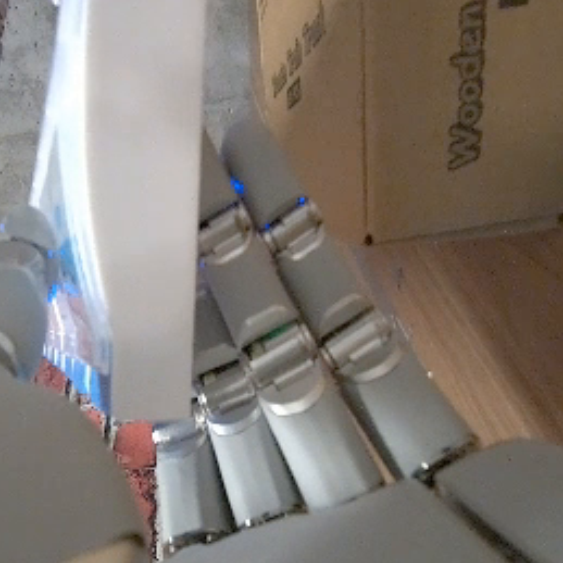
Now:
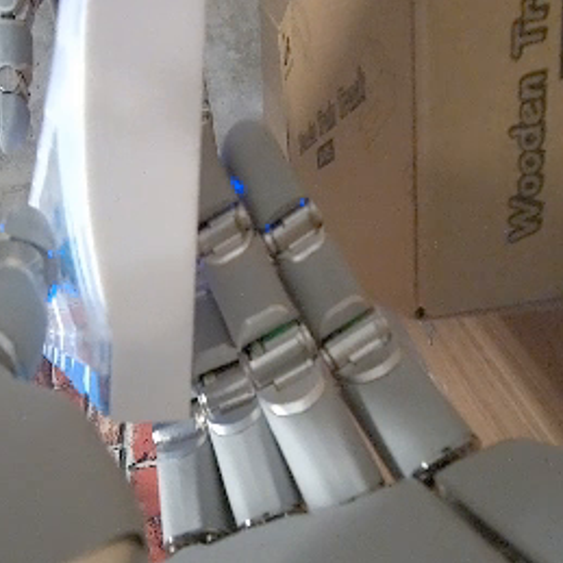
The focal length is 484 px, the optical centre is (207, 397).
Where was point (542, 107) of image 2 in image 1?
[481, 36]
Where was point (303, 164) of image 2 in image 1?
[276, 106]
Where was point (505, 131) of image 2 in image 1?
[447, 60]
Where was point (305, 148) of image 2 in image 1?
[278, 90]
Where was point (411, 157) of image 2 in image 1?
[360, 85]
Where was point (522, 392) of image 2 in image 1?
[475, 327]
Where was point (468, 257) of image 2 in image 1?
[412, 184]
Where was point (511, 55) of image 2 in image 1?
out of view
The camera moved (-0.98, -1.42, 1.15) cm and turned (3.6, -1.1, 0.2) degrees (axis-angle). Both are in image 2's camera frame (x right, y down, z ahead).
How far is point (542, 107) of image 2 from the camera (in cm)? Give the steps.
In image 1: (481, 36)
Lens distortion: small, but non-square pixels can throw off triangulation
Depth by eye ≈ 13.2 cm
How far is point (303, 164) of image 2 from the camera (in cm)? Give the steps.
In image 1: (276, 106)
Lens distortion: small, but non-square pixels can throw off triangulation
Depth by eye ≈ 28.1 cm
